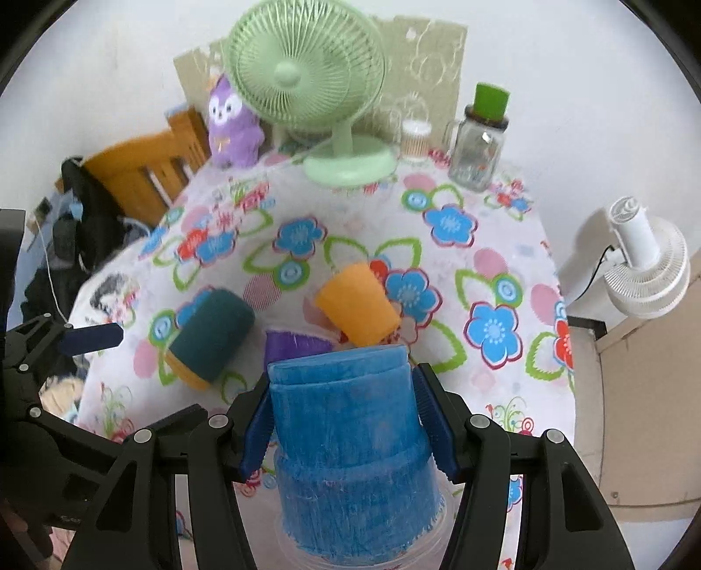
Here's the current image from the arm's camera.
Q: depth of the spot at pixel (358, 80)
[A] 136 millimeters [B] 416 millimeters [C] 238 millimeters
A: C
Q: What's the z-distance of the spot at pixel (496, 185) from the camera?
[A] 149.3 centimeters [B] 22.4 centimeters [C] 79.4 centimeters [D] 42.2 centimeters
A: D
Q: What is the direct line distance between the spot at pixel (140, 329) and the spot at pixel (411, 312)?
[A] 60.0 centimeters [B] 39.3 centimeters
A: B
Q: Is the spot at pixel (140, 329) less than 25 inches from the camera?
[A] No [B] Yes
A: B
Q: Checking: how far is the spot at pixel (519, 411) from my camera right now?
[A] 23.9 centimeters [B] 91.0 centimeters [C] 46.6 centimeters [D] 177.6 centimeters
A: A
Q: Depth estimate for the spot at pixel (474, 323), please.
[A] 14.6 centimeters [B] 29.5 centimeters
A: B
